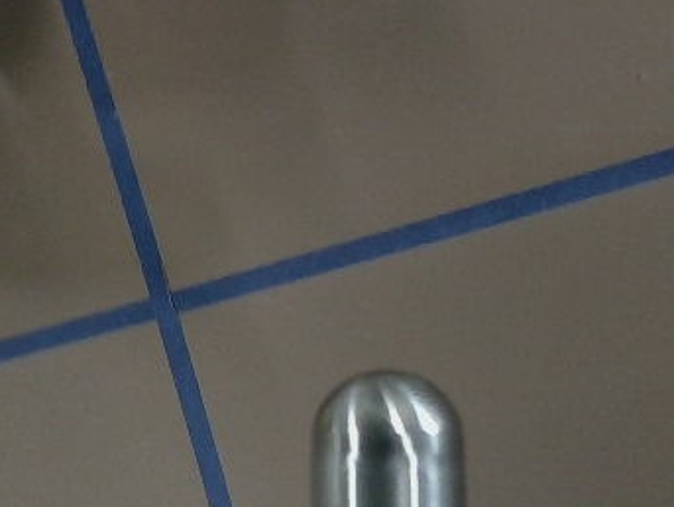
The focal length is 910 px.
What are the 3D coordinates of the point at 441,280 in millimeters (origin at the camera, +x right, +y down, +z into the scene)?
(41, 11, 362)

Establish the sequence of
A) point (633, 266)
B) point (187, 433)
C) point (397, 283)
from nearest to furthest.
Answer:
point (633, 266), point (397, 283), point (187, 433)

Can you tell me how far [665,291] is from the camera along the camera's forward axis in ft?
1.11

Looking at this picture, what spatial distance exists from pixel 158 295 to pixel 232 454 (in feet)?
0.25

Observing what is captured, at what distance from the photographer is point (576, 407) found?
1.146 feet

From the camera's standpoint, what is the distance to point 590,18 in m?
0.34

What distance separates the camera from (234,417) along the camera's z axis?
0.39 metres

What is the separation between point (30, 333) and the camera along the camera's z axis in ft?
1.36

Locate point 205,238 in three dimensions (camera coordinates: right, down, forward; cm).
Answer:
(-5.6, -0.6, 39.0)

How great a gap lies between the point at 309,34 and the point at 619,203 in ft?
0.46

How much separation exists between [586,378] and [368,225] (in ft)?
0.34

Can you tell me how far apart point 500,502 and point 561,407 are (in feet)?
0.15

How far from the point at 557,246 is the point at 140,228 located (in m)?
0.18

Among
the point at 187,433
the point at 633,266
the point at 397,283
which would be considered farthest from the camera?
the point at 187,433

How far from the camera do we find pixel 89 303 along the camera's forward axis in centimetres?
40.7

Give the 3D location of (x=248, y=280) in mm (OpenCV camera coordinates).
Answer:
(-37, 11, 385)

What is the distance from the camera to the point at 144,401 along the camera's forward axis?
1.318ft

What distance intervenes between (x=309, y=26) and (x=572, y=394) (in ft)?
0.59

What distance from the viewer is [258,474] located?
15.29 inches

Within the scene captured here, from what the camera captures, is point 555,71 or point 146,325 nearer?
point 555,71

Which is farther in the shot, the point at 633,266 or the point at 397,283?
the point at 397,283

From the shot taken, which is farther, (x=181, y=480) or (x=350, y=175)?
(x=181, y=480)

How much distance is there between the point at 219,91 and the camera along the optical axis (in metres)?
0.39
